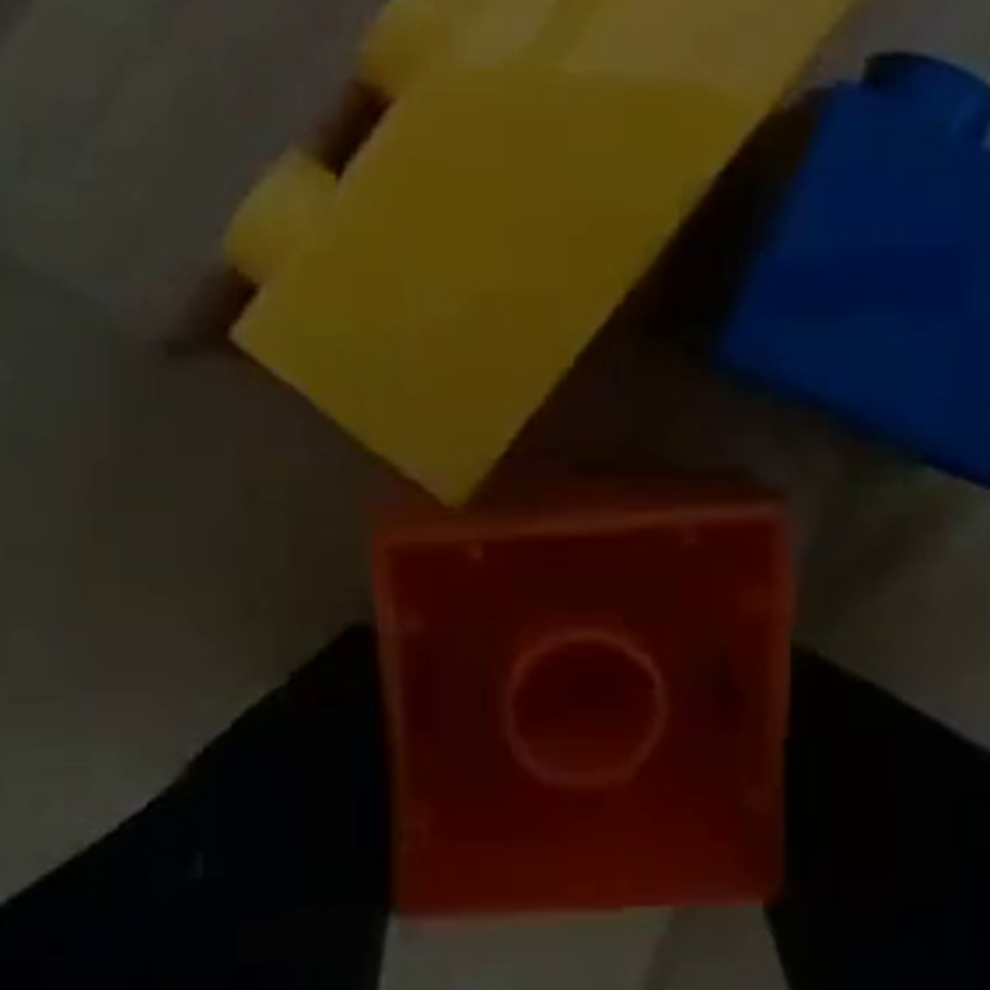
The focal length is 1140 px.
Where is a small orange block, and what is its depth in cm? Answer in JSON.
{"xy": [582, 606], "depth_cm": 8.3}
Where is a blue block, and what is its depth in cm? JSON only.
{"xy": [988, 302], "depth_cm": 6.7}
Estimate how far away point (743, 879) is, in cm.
8.6
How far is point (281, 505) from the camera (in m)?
0.101
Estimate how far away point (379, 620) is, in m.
0.081
